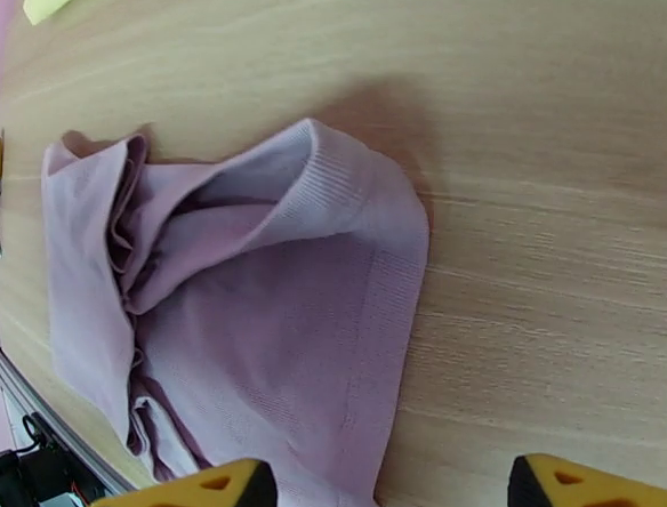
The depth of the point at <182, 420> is thirty-one centimetres.
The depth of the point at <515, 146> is seventeen centimetres.
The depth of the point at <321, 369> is twenty-three centimetres.
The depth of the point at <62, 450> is forty-seven centimetres.
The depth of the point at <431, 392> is twenty centimetres.
